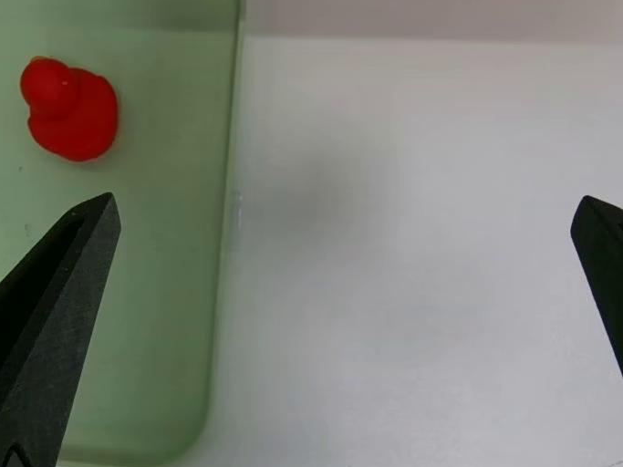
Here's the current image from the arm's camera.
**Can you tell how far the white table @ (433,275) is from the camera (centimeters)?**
29.8 centimeters

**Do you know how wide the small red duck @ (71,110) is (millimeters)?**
45 millimeters

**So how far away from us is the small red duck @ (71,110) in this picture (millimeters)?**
285 millimeters

